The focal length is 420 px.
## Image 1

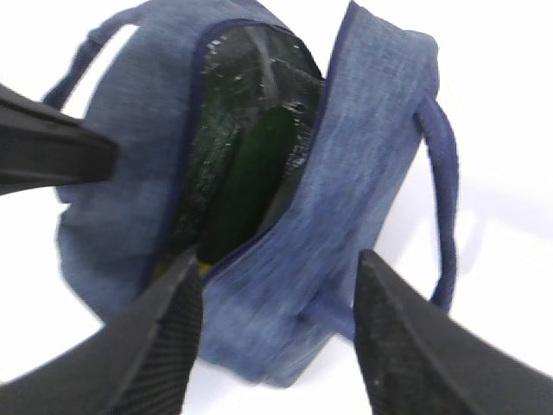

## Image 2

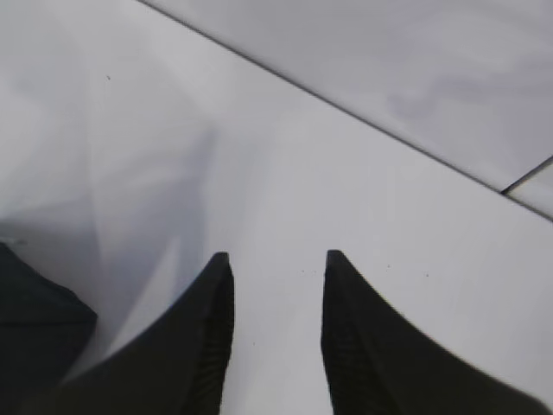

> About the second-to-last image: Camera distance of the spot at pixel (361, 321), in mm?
I'd estimate 107 mm.
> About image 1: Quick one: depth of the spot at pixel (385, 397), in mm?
It's roughly 90 mm from the lens.
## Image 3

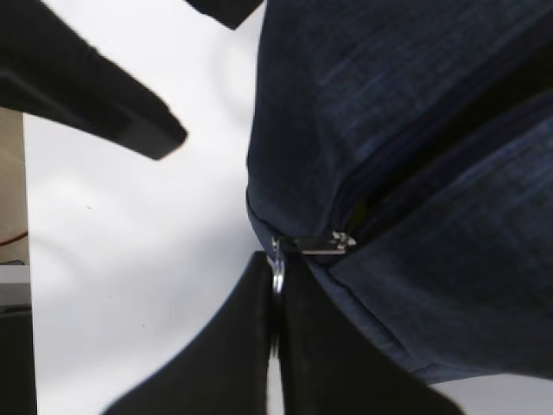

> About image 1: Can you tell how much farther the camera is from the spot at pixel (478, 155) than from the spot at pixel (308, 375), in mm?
Estimated 56 mm.
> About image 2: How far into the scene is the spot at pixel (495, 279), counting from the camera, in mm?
It's about 251 mm away.
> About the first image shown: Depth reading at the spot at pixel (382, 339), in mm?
91 mm or so.
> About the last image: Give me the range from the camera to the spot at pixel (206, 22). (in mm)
Close to 332 mm.
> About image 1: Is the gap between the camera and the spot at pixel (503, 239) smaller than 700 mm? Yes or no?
Yes
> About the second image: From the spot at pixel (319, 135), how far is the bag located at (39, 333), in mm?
About 206 mm, straight-line.
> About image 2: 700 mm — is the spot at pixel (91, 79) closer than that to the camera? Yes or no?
Yes
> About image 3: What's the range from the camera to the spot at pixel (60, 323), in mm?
Looks like 252 mm.
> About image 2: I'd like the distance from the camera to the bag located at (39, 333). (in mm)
237 mm from the camera.
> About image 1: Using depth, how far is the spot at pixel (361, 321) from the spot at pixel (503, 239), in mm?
About 307 mm, straight-line.
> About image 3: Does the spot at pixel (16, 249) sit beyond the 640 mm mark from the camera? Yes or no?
Yes
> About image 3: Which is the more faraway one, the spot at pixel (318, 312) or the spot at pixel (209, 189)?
That would be the spot at pixel (209, 189).
